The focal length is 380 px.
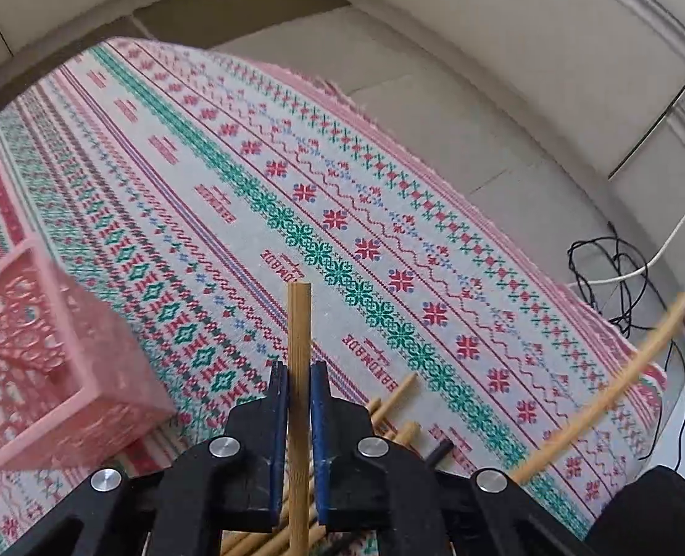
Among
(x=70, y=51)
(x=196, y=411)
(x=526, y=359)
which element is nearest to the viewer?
(x=196, y=411)

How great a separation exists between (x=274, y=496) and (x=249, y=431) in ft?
0.068

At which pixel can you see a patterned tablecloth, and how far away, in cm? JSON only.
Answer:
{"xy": [203, 199], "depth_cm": 24.2}

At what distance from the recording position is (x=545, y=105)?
576 mm

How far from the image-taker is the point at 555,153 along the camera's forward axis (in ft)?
2.113

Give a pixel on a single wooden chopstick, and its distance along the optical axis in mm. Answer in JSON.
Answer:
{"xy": [299, 347], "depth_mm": 113}

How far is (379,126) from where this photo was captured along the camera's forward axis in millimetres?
293

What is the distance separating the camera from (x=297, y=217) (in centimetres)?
24.3

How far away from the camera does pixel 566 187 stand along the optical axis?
64.2cm

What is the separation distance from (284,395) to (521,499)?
67 millimetres

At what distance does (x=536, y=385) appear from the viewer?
214mm

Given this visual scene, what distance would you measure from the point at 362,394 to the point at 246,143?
0.194 meters

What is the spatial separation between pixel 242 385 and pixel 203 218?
0.368 ft

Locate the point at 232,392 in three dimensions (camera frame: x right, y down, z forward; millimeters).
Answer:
(-59, 63, 196)

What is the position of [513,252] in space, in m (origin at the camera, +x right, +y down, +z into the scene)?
(0.121, -0.018, 0.249)

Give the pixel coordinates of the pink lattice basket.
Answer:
(37, 365)

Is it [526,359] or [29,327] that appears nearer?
[29,327]

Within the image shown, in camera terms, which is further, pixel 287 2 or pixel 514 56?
pixel 287 2

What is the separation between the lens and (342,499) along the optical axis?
0.066 metres

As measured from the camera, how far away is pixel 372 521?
6.5 centimetres
